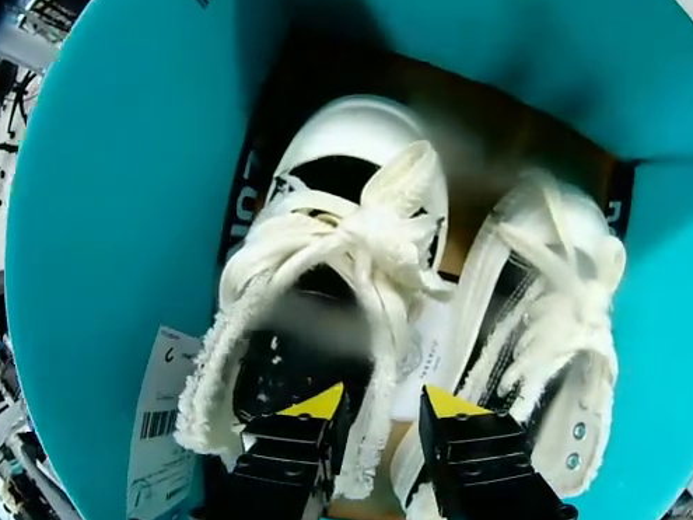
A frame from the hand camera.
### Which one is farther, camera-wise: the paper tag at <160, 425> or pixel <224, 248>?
Pixel <224, 248>

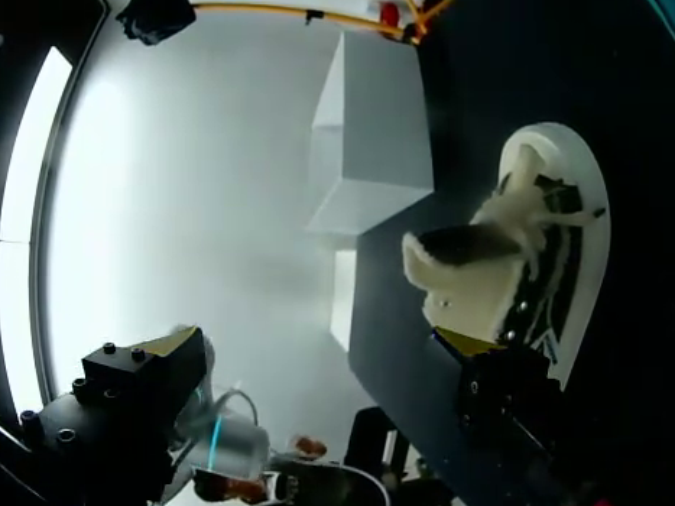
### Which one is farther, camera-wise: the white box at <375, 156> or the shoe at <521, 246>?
The white box

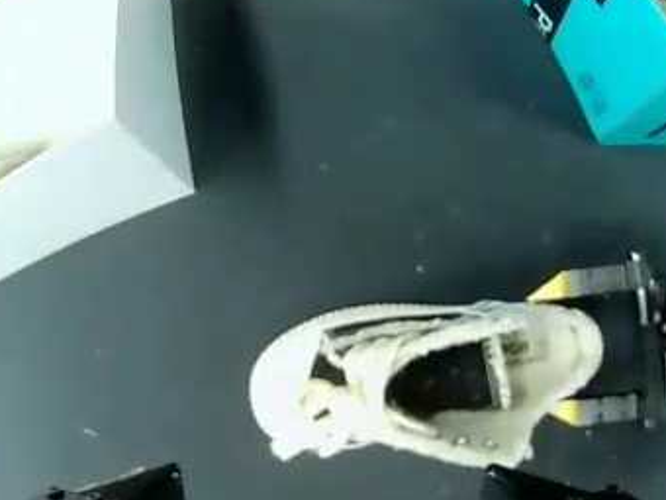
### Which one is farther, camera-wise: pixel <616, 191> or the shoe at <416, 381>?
Pixel <616, 191>

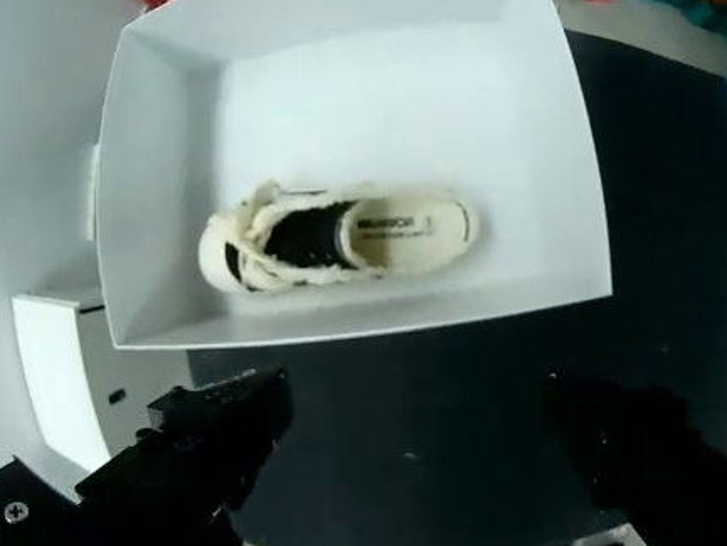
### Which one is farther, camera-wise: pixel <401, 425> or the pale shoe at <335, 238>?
Pixel <401, 425>

